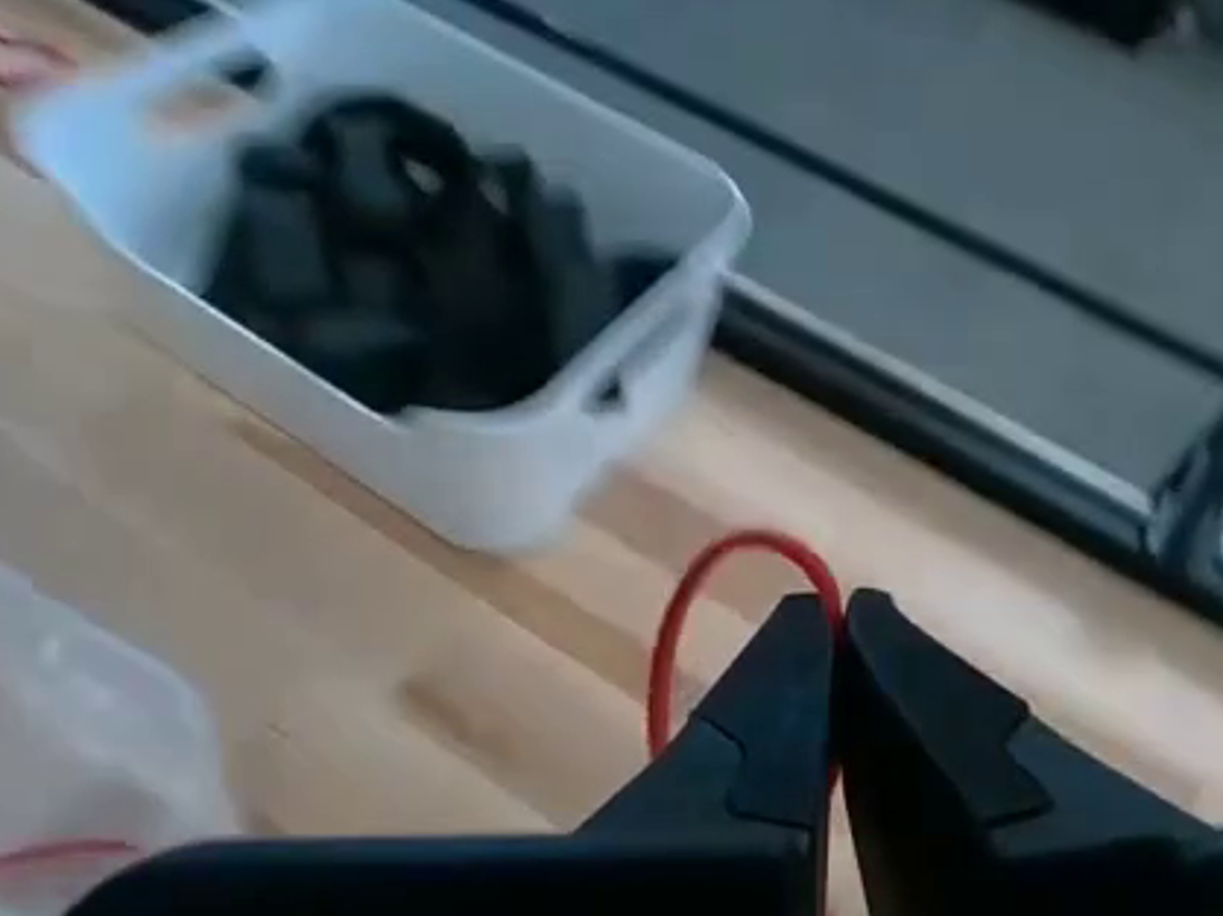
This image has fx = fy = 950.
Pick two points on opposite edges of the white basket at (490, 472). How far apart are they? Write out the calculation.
Physical span ≈ 15.3 cm
Opposite edges: (251, 404), (488, 48)
Span in the image = sqrt((488 - 251)^2 + (404 - 48)^2) = 428 px
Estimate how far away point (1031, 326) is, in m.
1.773
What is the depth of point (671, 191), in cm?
33.3
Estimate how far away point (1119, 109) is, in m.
2.310
